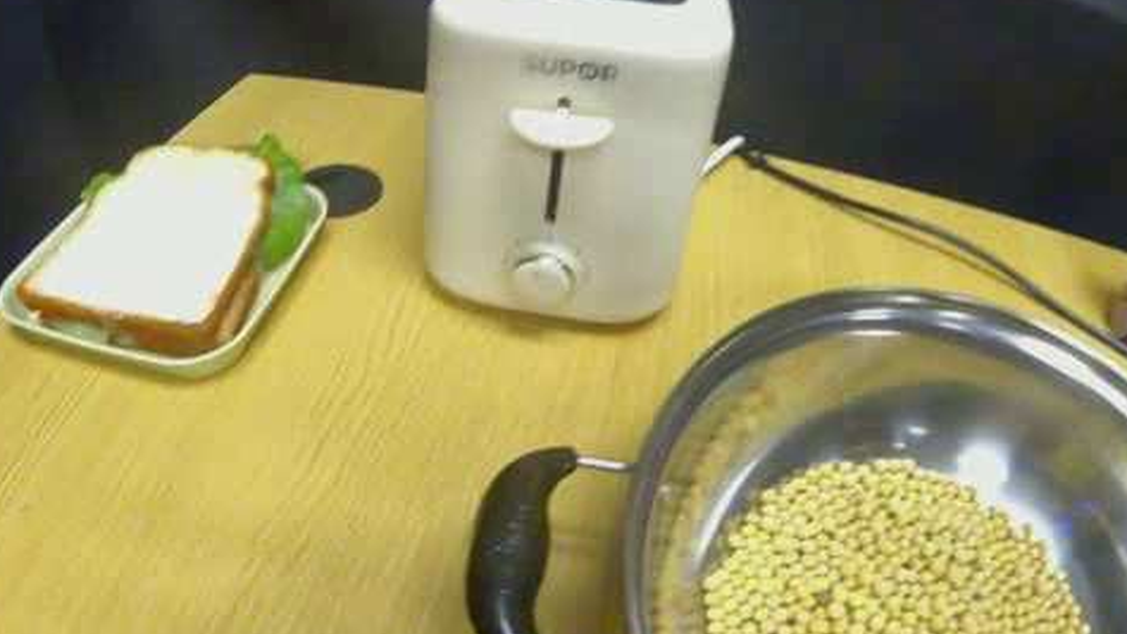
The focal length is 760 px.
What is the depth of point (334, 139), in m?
0.48
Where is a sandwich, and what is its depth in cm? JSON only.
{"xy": [194, 218], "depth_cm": 33.7}
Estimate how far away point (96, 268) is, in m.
0.31
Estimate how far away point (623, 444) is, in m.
0.32
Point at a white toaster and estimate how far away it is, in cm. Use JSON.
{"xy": [575, 75], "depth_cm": 26.6}
